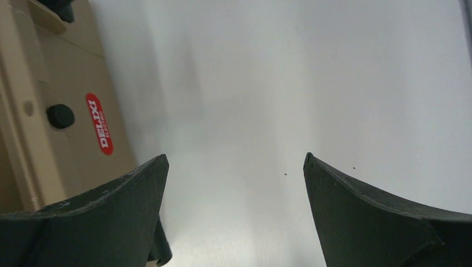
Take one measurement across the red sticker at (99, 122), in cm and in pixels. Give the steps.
Physical span ≈ 7.9 cm
Edge pixels: (91, 93), (109, 155)
Apparent span = √((109 − 91)² + (155 − 93)²) = 65 px
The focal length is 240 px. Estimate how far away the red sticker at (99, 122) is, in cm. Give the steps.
Depth = focal length × physical span / apparent span = 240 × 7.9 / 65 = 29.2 cm
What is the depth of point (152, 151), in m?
0.353
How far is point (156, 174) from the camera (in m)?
0.129
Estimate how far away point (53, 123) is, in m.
0.214
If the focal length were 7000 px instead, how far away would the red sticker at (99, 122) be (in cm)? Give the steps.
Depth = focal length × physical span / apparent span = 7000 × 7.9 / 65 = 850.8 cm
